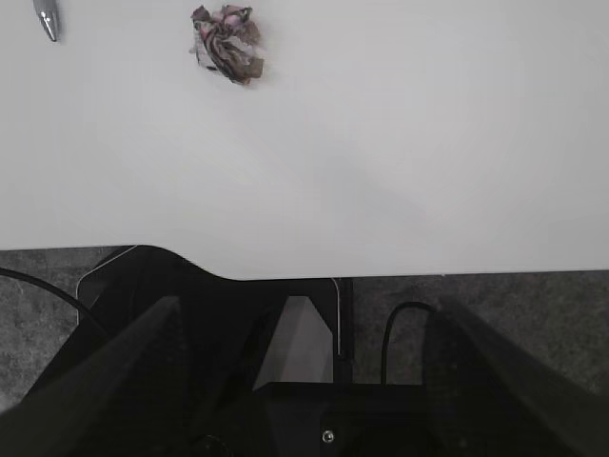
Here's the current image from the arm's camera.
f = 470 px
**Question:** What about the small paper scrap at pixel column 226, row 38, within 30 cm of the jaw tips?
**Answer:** yes

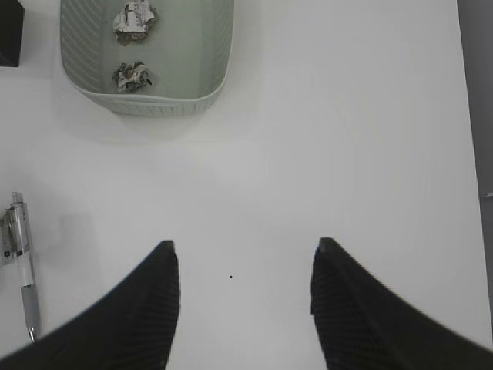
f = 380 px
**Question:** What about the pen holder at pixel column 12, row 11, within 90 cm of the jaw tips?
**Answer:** yes

